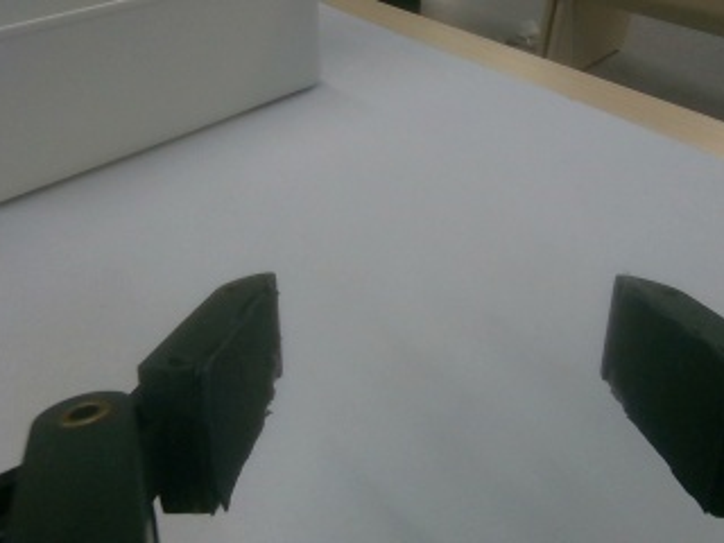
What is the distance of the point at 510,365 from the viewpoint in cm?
21.5

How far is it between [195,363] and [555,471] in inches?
6.35

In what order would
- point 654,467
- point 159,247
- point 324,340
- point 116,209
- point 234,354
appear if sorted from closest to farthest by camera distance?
1. point 234,354
2. point 654,467
3. point 324,340
4. point 159,247
5. point 116,209

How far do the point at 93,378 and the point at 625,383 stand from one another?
0.717ft

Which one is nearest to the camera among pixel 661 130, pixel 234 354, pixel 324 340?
pixel 234 354

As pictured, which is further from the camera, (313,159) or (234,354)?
(313,159)

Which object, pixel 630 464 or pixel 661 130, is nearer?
pixel 630 464

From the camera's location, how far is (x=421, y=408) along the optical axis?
8.03 inches

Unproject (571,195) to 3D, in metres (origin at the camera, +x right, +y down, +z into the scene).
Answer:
(0.130, -0.047, 0.295)

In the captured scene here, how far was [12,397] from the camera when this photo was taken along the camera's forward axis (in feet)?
0.731

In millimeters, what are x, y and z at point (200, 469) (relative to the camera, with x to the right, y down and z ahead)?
(-22, 27, 68)

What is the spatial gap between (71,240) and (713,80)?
224.1cm

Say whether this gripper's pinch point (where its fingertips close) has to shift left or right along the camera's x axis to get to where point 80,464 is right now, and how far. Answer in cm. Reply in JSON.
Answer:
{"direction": "left", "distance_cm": 4.8}

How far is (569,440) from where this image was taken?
18.9 centimetres

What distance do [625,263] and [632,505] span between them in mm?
129

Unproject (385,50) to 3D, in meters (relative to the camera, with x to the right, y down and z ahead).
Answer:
(0.023, -0.206, 0.456)

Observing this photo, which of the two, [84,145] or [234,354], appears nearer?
[234,354]

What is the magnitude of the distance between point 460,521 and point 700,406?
0.125 m

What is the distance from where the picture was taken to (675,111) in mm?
396

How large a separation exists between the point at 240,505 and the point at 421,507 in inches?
2.61

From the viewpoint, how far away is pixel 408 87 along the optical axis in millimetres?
406

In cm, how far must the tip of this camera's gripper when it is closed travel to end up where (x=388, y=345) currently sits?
11.8

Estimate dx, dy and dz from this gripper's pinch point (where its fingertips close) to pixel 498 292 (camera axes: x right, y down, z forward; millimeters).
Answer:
(52, 4, 132)

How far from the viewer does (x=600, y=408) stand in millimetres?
196

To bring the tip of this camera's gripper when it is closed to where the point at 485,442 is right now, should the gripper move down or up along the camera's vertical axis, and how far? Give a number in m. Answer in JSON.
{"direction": "down", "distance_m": 0.061}

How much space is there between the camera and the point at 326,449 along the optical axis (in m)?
0.195

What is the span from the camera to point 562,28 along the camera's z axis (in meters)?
1.659
